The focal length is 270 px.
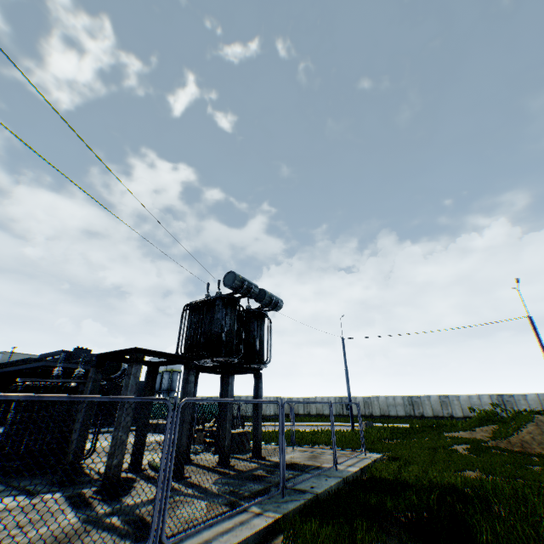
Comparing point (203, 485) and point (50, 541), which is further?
point (203, 485)

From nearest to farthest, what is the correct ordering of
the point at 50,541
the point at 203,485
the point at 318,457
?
1. the point at 50,541
2. the point at 203,485
3. the point at 318,457

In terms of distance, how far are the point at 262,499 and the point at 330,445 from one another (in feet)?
36.1

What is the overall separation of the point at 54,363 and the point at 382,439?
30361 millimetres

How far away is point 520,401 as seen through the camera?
115 ft

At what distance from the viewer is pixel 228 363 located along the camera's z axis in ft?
39.7

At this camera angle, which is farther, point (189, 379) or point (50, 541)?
point (189, 379)

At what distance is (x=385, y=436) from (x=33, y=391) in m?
17.2

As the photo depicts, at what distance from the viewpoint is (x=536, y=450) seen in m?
13.0

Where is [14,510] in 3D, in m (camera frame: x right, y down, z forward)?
(-5.61, 5.20, 5.93)

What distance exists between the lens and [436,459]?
35.7ft

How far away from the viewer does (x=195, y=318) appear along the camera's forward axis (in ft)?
42.4

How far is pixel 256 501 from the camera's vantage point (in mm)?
5934

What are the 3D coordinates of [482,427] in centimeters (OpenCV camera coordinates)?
(1199, 889, 1550)

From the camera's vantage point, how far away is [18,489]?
293 inches

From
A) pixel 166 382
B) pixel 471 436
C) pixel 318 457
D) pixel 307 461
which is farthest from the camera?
pixel 166 382

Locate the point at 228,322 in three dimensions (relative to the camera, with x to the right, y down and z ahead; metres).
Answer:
(-1.95, 2.25, 12.12)

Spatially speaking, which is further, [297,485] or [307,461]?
[307,461]

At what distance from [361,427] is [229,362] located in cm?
699

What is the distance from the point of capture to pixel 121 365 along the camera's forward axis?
11023 mm

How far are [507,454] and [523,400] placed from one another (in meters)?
33.2

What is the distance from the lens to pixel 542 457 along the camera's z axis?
1200cm

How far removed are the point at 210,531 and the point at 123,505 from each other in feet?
8.86
